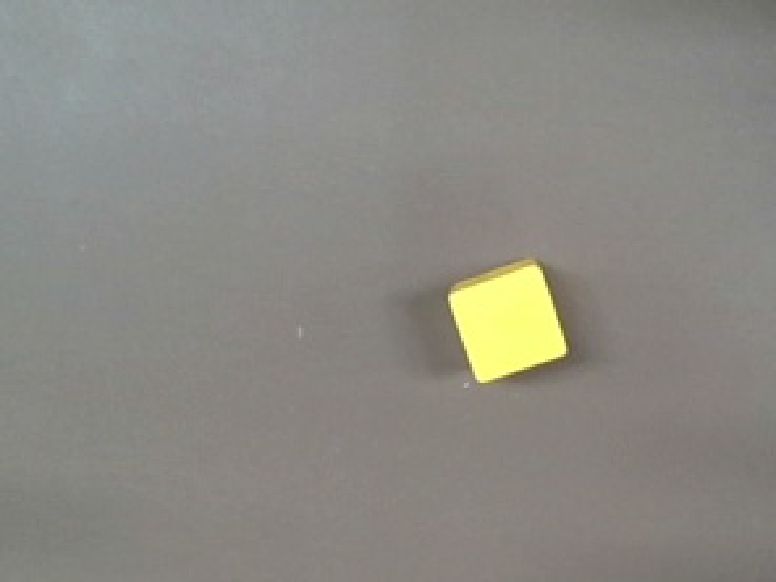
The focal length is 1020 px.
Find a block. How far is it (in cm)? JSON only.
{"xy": [507, 321], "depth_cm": 52.5}
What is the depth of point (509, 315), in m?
0.524
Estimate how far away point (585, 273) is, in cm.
56.2
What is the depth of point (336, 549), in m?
0.603
